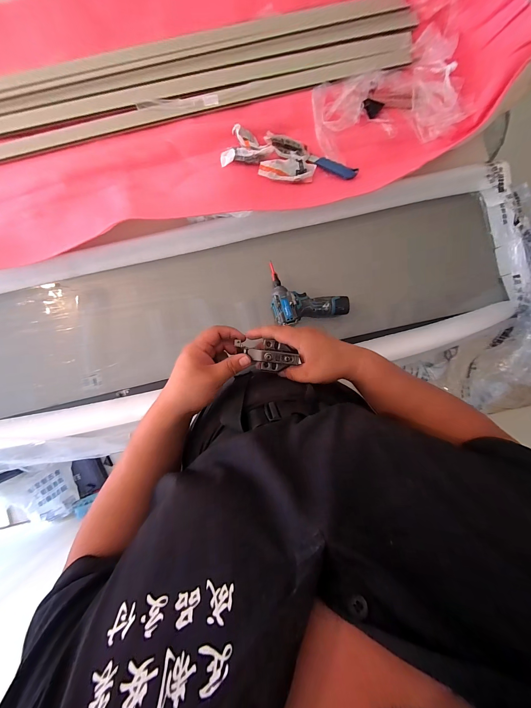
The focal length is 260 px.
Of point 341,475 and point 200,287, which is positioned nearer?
point 341,475

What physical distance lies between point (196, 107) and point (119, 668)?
3.793ft

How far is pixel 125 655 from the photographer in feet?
0.53

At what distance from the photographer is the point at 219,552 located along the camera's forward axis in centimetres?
19.6

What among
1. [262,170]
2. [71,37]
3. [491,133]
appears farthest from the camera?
[491,133]

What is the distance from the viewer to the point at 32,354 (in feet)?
2.71

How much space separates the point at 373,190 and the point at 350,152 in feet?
0.51

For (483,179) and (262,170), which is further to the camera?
(483,179)

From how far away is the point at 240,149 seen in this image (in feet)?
2.24

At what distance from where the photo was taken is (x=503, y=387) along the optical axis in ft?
2.47

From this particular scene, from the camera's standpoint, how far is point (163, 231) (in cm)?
73.3

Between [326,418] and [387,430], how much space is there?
2.44 inches

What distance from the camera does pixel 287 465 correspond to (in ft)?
0.80

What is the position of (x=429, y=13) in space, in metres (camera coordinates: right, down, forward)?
(0.546, -1.131, 0.857)

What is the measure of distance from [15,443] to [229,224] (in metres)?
0.88

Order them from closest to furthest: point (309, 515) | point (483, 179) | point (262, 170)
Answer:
point (309, 515)
point (262, 170)
point (483, 179)

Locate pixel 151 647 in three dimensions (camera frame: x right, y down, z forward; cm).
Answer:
(-7.1, 18.4, 16.2)

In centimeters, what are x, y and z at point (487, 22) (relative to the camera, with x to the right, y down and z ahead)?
(67.7, -101.3, 78.8)

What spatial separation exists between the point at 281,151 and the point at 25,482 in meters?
2.07

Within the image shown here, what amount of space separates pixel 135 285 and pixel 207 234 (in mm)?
258

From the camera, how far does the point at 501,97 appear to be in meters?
0.70

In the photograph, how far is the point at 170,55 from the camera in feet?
2.73
